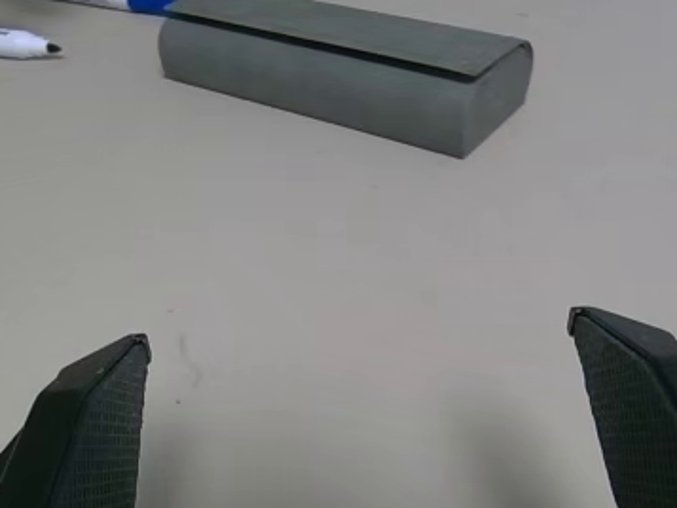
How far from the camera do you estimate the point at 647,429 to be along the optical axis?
0.10m

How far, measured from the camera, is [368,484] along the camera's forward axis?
0.17 metres

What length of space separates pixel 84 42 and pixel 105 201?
0.495 feet

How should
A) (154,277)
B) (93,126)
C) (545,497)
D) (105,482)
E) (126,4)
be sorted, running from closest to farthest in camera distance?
(105,482) → (545,497) → (154,277) → (93,126) → (126,4)

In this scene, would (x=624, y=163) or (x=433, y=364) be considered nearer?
(x=433, y=364)

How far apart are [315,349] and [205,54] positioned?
0.16 meters

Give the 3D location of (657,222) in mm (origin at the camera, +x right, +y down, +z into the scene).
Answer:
(103, -10, 246)

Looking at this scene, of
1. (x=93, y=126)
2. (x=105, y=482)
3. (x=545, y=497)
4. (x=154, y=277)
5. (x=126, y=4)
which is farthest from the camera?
(x=126, y=4)

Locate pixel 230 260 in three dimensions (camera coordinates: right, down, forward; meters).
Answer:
(-0.033, 0.002, 0.230)

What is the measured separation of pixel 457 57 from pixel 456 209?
55 millimetres

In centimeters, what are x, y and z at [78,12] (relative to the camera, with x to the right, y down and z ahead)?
(-13.9, -12.9, 40.3)

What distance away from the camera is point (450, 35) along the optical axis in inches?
11.19

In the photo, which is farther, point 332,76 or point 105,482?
point 332,76

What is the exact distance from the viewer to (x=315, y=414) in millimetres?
181

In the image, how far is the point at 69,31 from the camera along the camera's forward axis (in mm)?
381

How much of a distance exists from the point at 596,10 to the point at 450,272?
0.24m

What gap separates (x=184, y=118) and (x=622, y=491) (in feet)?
0.78

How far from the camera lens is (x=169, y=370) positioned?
0.626 feet

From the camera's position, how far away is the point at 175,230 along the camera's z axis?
0.24 meters

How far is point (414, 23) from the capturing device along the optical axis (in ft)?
0.96

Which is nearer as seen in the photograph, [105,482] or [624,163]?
[105,482]

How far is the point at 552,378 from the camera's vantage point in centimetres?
19.6

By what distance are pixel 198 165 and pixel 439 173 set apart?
8.8 centimetres
